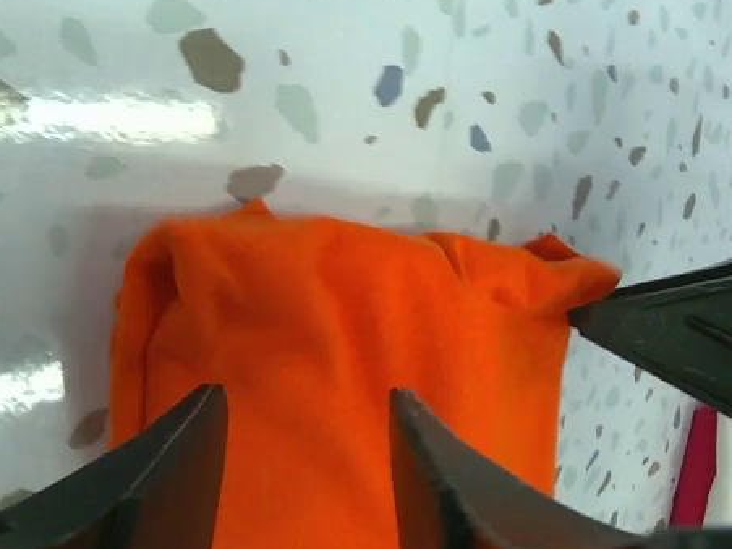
i need the depth for pixel <221, 316>
about 16.5 cm
If I drew a straight line from pixel <595, 255> to pixel <348, 392>, how long would it be?
about 21.9 cm
Tell me how far into the scene pixel <727, 451> sits, measured from the camera.
about 48.5 cm
Pixel <595, 255> vs pixel <596, 543>: is the first one nearer the camera? Return a boolean.
false
Seen from the camera, which is farther off, pixel <405, 93> or pixel <348, 392>?
pixel <405, 93>
From the viewpoint of this shot, is pixel <212, 501> under 20 cm away? Return a boolean.
true
Distance of pixel <405, 93> relative to pixel <221, 316>?
about 11.7 cm
